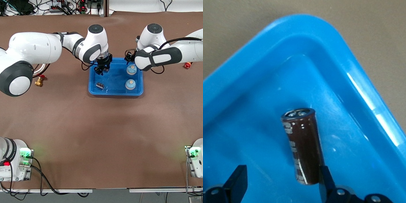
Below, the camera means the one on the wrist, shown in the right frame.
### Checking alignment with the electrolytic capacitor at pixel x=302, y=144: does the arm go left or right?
right

